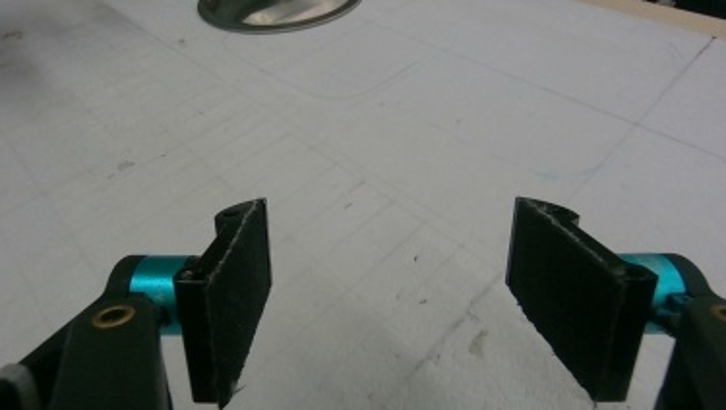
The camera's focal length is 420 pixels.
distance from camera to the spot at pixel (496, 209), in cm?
Roughly 19.4 cm from the viewpoint.
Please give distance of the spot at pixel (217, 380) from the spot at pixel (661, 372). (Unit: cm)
Somewhere around 13.7 cm.
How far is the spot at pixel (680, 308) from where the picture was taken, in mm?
That's 69 mm.
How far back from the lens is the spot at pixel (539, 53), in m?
Roughly 0.288 m from the viewpoint.
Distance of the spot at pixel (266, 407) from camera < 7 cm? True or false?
False
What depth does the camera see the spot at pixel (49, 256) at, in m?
It's about 0.184 m away.
